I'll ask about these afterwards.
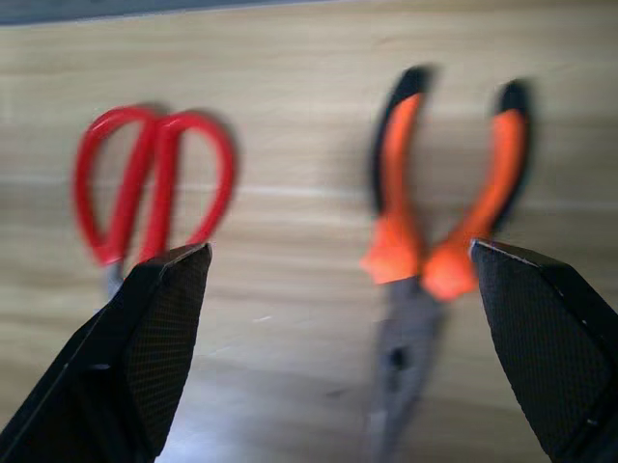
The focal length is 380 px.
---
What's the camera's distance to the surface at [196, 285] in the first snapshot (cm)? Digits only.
9.2

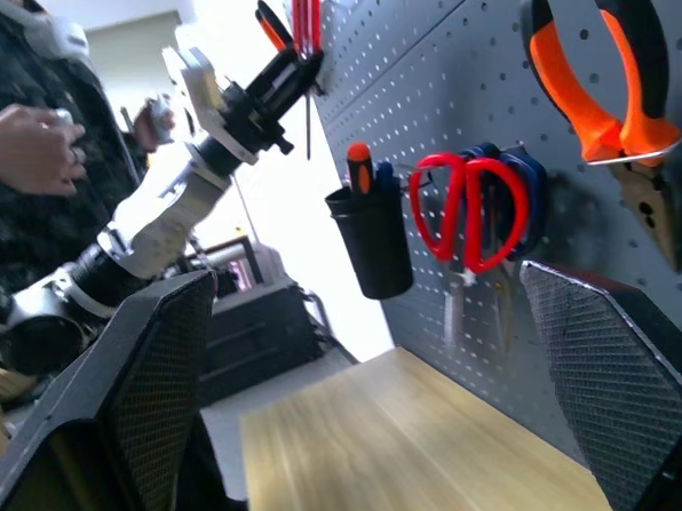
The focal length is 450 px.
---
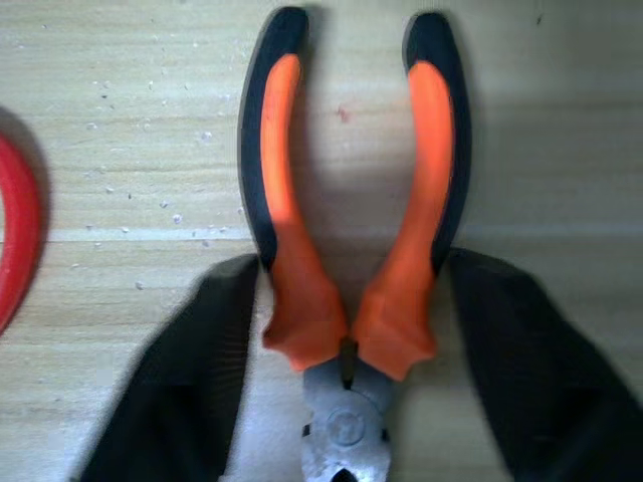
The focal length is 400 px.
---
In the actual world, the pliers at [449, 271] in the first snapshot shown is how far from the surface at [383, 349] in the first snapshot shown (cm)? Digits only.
4.1

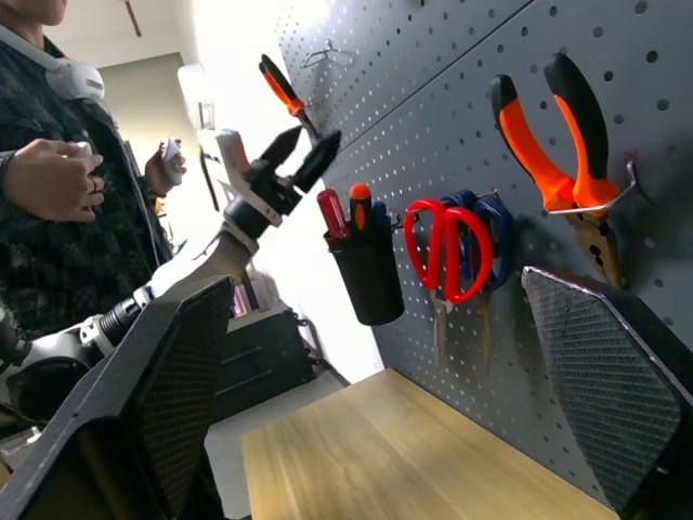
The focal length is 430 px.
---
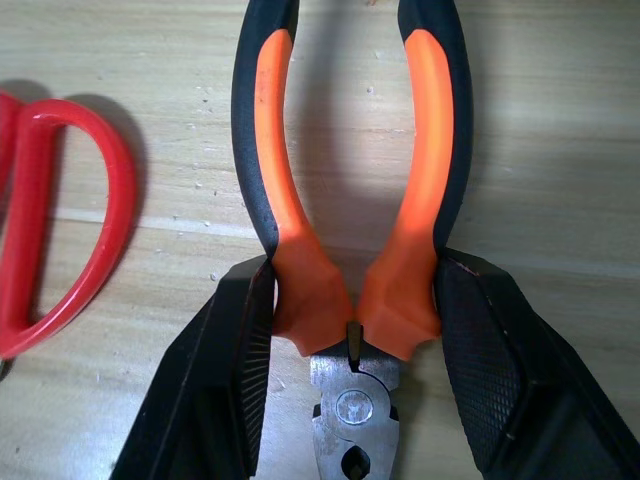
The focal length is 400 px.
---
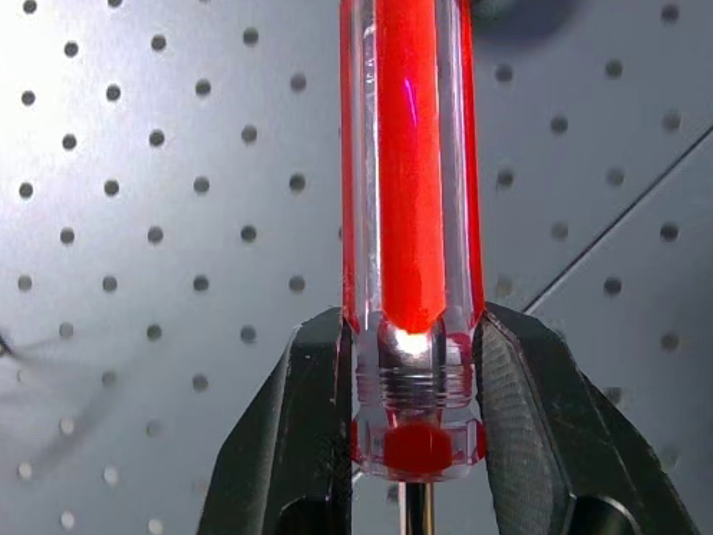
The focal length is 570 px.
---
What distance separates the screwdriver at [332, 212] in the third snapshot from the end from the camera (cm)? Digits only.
45.0

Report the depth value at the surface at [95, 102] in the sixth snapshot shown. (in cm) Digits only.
21.6

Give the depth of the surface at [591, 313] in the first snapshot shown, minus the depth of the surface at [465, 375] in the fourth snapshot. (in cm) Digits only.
-44.8

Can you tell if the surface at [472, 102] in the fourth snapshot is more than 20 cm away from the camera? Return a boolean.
True

